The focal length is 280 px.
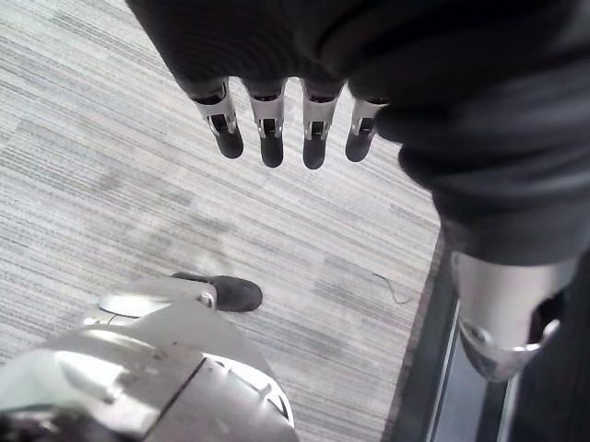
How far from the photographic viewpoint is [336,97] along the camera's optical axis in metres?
0.128

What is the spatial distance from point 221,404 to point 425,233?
0.669m

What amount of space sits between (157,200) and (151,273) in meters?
0.145

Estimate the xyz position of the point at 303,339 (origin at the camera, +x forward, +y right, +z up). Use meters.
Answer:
(0.619, 0.000, -0.242)

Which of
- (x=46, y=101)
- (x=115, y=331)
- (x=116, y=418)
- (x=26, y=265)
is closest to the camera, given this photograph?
(x=116, y=418)

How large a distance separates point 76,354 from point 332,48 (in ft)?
0.654

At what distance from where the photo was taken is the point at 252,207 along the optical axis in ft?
2.014

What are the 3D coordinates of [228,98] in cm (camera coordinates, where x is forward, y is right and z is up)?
(12.8, -3.5, 6.0)

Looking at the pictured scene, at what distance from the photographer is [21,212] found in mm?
510

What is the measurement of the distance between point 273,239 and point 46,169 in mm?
448

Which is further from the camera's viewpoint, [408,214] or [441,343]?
[408,214]

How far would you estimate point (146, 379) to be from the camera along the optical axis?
0.155 meters

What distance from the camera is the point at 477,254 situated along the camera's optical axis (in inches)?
3.09

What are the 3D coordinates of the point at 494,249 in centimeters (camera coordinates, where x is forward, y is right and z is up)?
(7.4, 5.0, -0.5)

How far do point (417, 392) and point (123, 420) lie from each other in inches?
24.14

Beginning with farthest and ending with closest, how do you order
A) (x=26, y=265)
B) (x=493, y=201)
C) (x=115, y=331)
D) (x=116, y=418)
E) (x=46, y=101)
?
(x=46, y=101) > (x=26, y=265) > (x=115, y=331) > (x=116, y=418) > (x=493, y=201)

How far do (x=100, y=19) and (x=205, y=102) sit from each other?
72.5 cm

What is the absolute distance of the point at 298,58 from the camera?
0.078 meters

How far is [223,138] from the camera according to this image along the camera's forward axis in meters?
0.156

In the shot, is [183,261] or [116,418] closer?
[116,418]

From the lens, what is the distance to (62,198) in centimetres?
52.7

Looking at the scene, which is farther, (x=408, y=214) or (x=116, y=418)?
(x=408, y=214)

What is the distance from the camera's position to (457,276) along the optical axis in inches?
3.57
